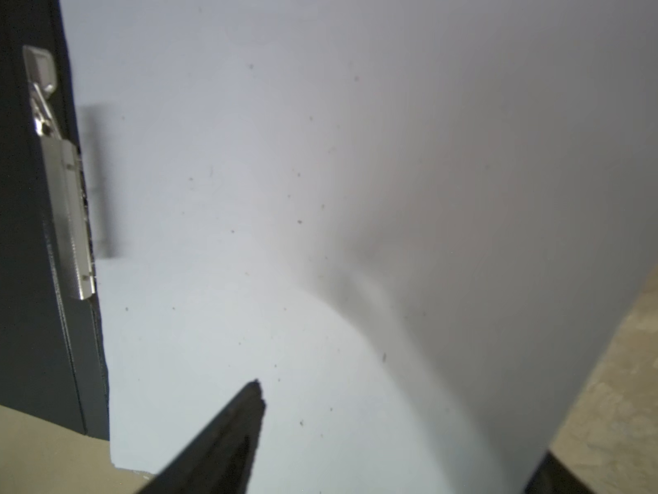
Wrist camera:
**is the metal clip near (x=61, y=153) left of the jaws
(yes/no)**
Yes.

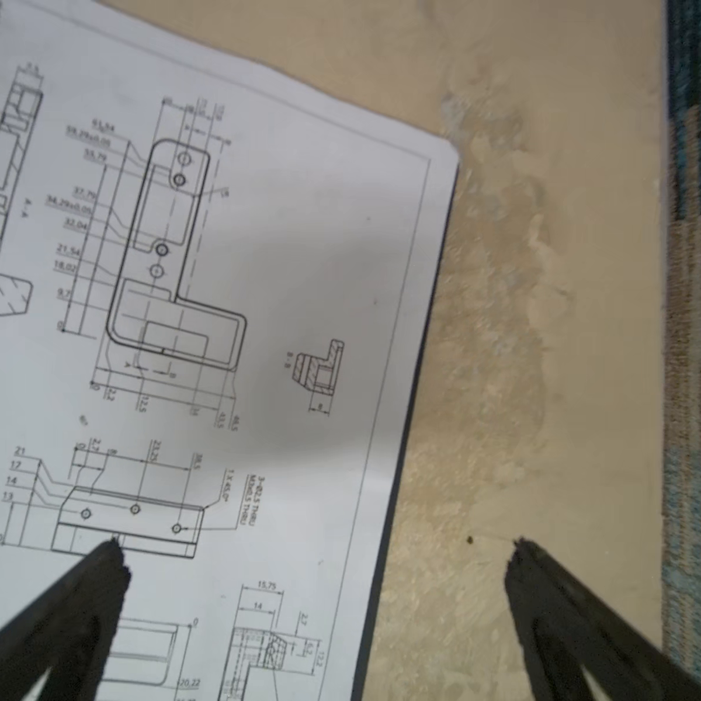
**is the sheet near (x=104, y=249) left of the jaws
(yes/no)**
Yes.

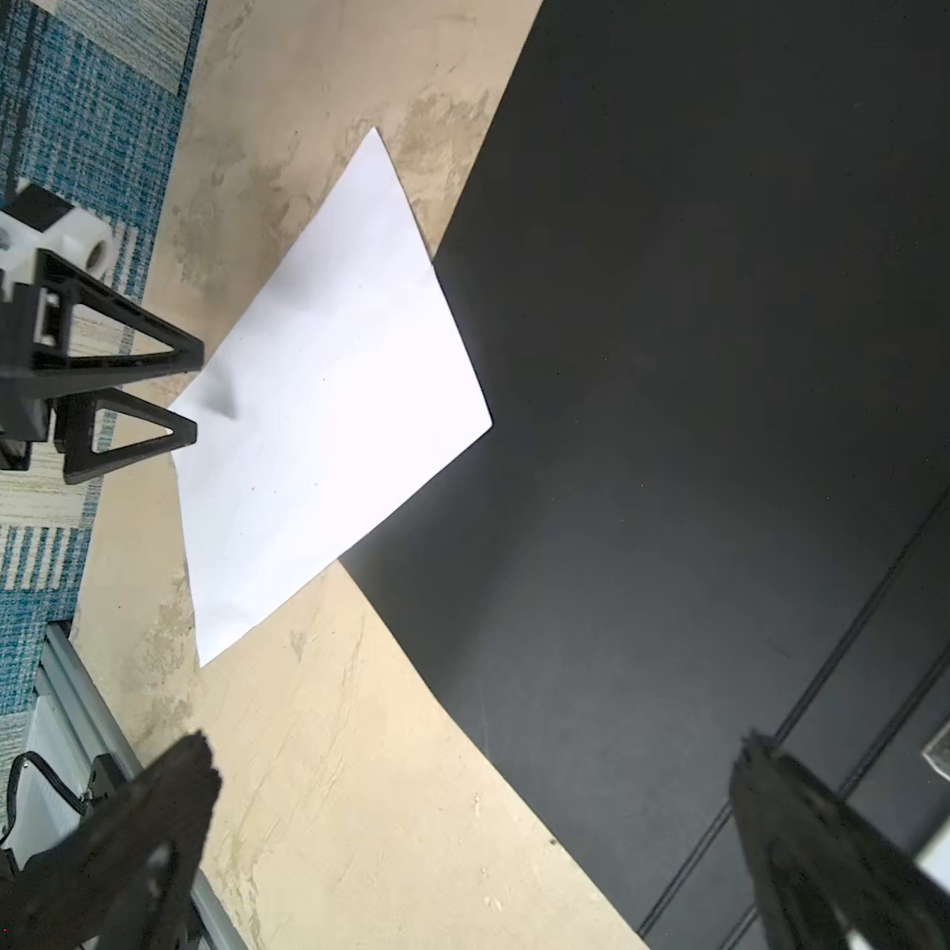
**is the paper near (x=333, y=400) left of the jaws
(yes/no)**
Yes.

